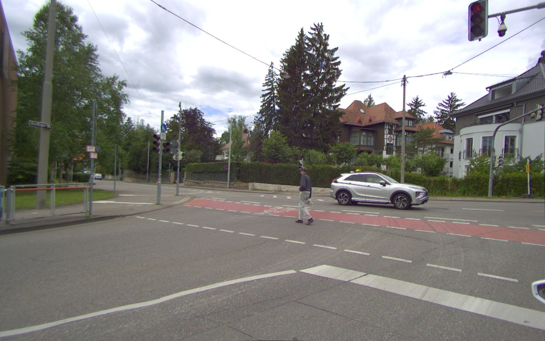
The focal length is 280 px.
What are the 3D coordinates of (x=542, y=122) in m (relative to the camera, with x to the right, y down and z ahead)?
(26.45, -4.72, 27.62)

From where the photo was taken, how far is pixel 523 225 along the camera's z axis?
8211 mm

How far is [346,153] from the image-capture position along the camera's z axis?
3608 cm

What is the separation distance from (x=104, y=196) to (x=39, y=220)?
6835 millimetres

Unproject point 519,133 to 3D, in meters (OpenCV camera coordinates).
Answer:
(26.18, -4.00, 29.83)

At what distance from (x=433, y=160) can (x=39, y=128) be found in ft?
132

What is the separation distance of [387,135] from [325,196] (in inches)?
1627

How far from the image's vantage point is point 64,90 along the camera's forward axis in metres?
18.0

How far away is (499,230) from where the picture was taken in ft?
24.0

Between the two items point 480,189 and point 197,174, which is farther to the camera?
point 197,174

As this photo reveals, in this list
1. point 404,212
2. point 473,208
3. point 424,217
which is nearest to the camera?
point 424,217

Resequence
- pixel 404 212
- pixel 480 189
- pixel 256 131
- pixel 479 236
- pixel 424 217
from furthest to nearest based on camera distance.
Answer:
pixel 256 131 → pixel 480 189 → pixel 404 212 → pixel 424 217 → pixel 479 236

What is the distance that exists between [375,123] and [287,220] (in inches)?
1906

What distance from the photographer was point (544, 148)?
90.5 ft

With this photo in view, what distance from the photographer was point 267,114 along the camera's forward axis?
58.2m

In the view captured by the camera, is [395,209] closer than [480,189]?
Yes

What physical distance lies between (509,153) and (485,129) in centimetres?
336

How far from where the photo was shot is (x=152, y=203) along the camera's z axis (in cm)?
1248

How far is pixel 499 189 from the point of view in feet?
75.7

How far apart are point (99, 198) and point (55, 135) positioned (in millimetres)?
6002

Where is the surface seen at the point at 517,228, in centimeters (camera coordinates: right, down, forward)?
(667, 147, 766)

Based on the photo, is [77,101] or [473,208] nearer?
[473,208]

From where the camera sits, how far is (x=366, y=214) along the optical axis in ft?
33.2
